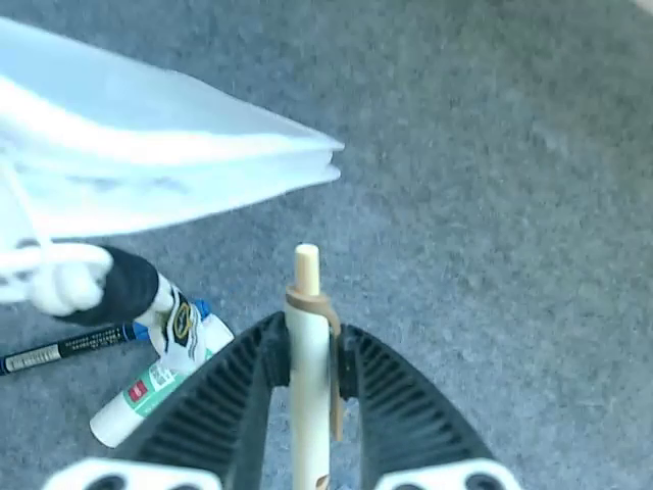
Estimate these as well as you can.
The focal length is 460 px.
Q1. I need to know which is nearer the camera, point <438, 137> or the pen at <305, 306>.
A) the pen at <305, 306>
B) point <438, 137>
A1. A

Q2. how far is point <408, 251> from the pen at <305, 306> in real life
A) 16.3 cm
B) 7.9 cm
A2. A

Q3. Which is further off, point <495, 277> or point <188, 346>?
A) point <495, 277>
B) point <188, 346>
A3. A

Q4. Quick one: depth of point <382, 212>?
A) 15.6 cm
B) 4.9 cm
C) 8.7 cm
D) 27.9 cm
A4. D

Q5. Estimate how far from the lens point <221, 88> is.
A) 28.7 cm
B) 43.1 cm
A5. A

Q6. How far is point <495, 277> away from point <221, 88>?
A) 36.0 cm
B) 20.4 cm
C) 11.5 cm
A6. B

Q7. What's the distance to point <506, 361> from the camera position?
A) 106.8 cm
B) 53.4 cm
C) 26.7 cm
A7. C

Q8. What is the distance between the camera and point <408, 251>?
A) 27.6 cm
B) 48.8 cm
C) 15.5 cm
D) 86.6 cm
A8. A

